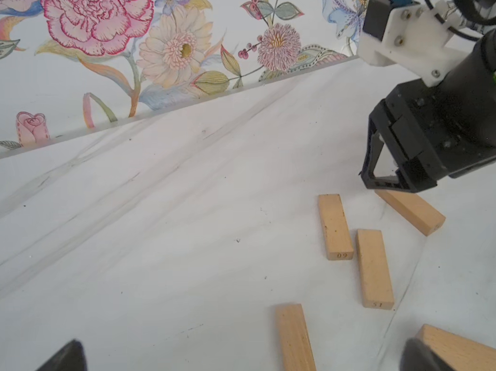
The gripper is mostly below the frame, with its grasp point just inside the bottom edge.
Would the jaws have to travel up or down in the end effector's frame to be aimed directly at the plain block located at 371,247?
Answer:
down
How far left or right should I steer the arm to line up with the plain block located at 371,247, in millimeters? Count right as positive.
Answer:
132
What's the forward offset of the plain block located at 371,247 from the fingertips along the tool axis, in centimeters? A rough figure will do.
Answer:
20
